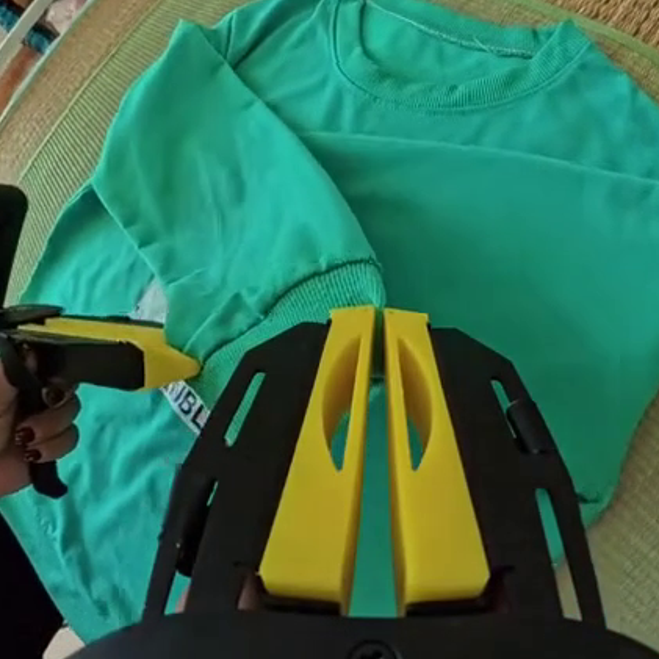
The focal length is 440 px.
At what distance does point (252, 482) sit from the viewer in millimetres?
74

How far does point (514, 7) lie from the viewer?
32.9 centimetres

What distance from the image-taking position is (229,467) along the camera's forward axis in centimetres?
7.7

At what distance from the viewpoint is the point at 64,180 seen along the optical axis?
0.583 meters

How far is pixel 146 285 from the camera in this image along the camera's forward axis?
0.453 m

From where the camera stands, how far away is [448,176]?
0.326m

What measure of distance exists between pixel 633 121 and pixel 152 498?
532 mm

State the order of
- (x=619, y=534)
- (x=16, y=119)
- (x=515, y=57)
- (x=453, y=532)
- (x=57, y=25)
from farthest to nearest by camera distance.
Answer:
(x=57, y=25), (x=16, y=119), (x=515, y=57), (x=619, y=534), (x=453, y=532)

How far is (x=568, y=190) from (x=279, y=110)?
292 millimetres

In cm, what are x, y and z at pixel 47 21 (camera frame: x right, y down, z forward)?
(-141.7, -147.4, 158.6)

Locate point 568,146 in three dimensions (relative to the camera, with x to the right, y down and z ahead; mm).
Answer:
(182, -142, 287)

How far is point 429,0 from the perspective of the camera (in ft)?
1.212

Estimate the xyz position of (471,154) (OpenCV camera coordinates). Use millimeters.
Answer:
(111, -140, 320)

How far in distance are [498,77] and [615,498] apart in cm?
34.2

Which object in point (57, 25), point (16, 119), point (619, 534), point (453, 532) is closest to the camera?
point (453, 532)

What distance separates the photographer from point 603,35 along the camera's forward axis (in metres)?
0.287

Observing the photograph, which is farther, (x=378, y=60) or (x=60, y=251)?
(x=60, y=251)

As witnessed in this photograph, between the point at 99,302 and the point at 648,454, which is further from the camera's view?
the point at 99,302

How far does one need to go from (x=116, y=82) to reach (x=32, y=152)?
0.230m

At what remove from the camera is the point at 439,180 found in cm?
32.9

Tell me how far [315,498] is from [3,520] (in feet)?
2.088

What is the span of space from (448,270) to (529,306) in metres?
0.066

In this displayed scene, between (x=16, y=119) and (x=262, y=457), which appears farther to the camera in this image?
(x=16, y=119)
